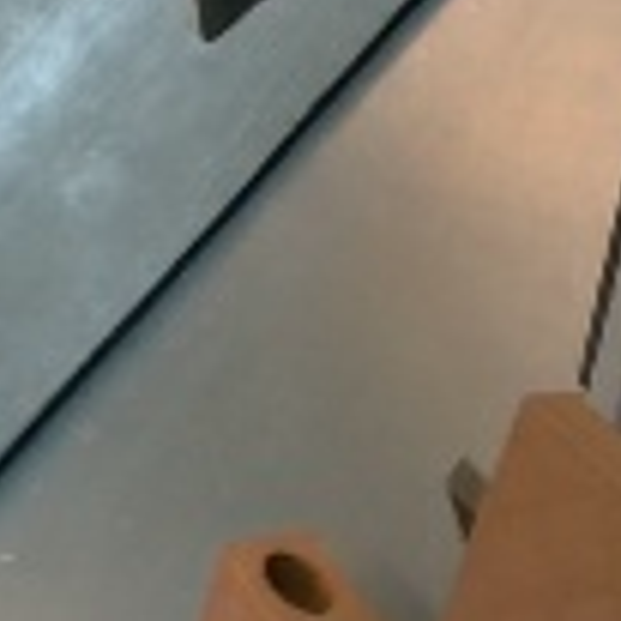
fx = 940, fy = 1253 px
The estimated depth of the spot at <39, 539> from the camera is 318mm.
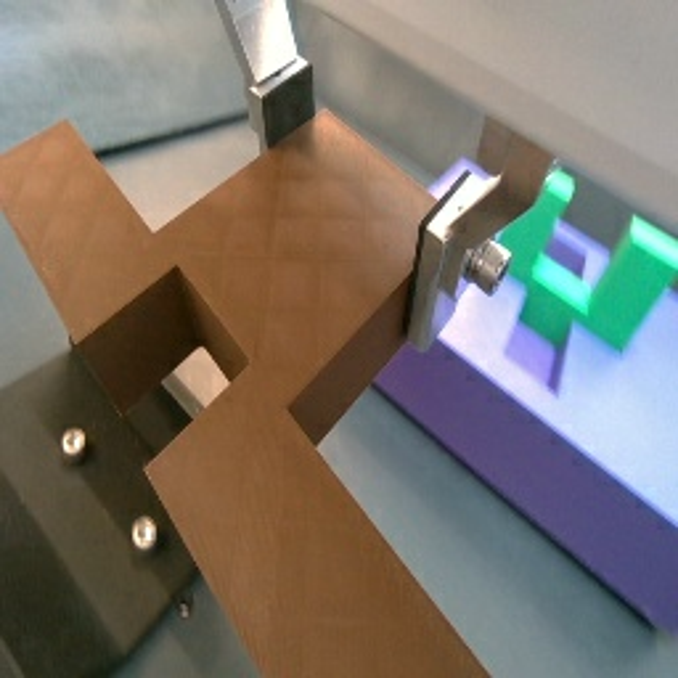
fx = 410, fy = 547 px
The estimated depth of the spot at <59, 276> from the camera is 118mm.
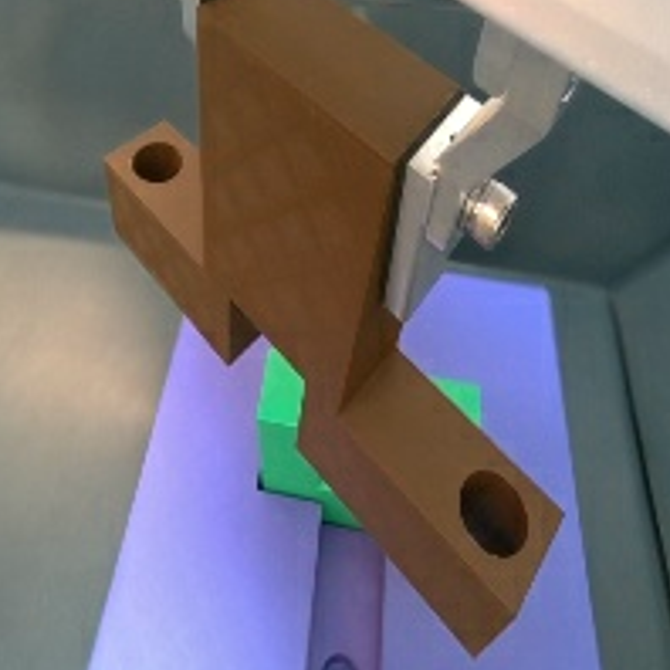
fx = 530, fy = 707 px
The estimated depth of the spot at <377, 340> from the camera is 149mm.
